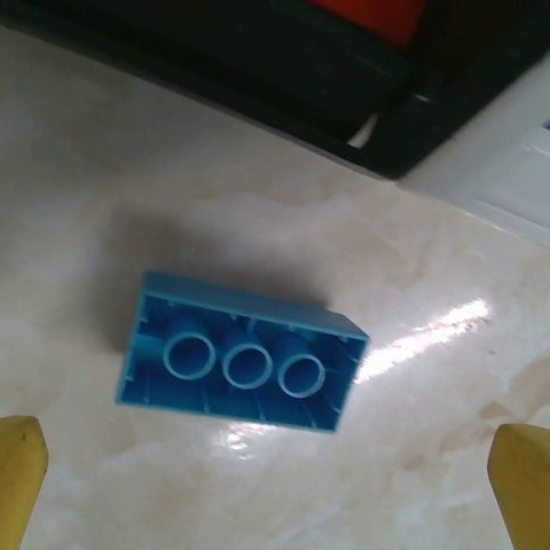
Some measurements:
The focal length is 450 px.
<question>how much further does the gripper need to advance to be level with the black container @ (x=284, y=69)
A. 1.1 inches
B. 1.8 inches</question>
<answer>A.</answer>
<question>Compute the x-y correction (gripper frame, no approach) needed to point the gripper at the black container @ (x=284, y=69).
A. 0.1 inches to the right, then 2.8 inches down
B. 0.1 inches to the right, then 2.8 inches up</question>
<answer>B.</answer>
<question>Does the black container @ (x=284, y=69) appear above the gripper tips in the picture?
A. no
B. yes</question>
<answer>B.</answer>
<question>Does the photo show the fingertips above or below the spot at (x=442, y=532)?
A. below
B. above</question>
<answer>B.</answer>
